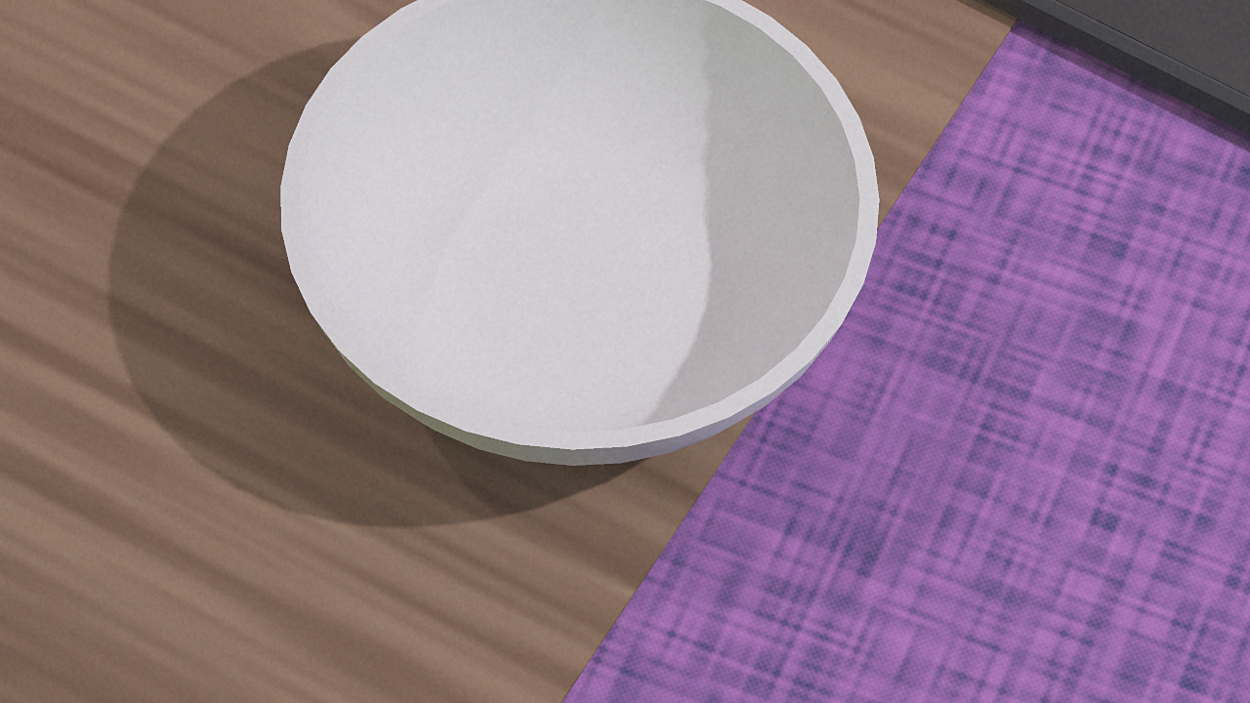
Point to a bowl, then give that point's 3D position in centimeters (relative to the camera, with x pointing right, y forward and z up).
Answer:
(579, 219), at (-0.7, 55.1, 2.1)

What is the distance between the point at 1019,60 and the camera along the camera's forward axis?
22.65 inches

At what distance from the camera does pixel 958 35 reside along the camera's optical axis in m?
0.577

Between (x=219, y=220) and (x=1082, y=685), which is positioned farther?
(x=219, y=220)

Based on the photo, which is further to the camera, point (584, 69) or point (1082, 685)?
point (584, 69)

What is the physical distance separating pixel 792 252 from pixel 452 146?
0.059 meters

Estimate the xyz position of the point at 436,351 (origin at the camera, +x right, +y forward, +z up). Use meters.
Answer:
(-0.030, 0.535, 0.000)

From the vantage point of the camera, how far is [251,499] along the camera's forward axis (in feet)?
1.726

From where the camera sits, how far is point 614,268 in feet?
1.789

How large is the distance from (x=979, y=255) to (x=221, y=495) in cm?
12.9

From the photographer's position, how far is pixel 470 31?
548 millimetres

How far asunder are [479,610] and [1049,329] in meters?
0.104

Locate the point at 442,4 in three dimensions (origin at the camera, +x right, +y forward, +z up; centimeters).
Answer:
(-2.9, 54.2, 5.5)

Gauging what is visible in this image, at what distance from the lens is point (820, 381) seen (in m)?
0.540

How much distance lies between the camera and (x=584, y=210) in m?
0.552

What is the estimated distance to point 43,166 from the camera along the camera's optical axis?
560mm

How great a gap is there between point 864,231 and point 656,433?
0.048 m
